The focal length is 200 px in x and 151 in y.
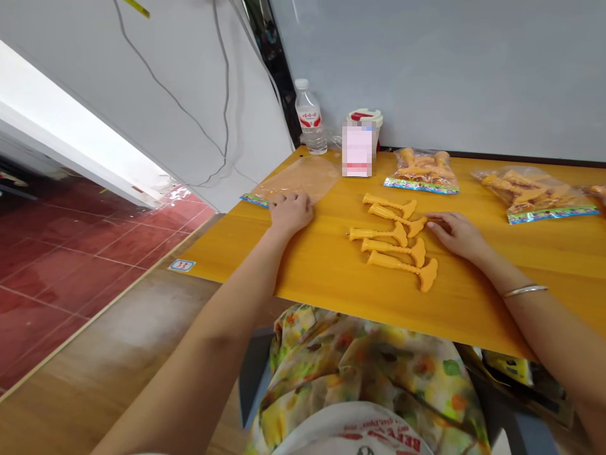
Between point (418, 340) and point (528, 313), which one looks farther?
point (418, 340)

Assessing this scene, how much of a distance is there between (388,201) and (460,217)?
14.9 cm

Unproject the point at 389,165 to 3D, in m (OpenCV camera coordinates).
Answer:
(0.241, -0.231, 0.513)

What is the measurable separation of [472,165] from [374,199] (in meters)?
0.303

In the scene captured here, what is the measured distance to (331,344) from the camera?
0.424 m

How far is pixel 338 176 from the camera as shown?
52.8 cm

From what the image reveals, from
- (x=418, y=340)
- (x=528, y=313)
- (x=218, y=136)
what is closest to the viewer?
(x=528, y=313)

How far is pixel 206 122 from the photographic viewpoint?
70.1cm

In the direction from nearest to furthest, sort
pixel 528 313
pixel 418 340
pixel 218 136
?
pixel 528 313, pixel 418 340, pixel 218 136

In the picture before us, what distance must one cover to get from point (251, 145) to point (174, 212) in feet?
5.098

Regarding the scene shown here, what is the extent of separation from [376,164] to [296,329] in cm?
62.8

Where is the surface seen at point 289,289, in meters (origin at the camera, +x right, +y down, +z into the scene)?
(-0.019, 0.137, 0.352)

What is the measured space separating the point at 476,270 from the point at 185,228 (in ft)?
6.603

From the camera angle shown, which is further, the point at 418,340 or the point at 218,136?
the point at 218,136

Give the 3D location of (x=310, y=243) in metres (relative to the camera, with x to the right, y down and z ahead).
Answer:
(0.018, 0.040, 0.399)

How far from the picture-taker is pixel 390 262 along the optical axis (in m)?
0.303

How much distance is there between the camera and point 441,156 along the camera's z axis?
453 mm

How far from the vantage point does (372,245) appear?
334 millimetres

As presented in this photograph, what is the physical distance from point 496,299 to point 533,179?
35.2cm

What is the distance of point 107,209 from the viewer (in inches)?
86.16

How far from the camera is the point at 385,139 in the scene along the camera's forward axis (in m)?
0.553

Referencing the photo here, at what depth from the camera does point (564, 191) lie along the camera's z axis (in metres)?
0.286
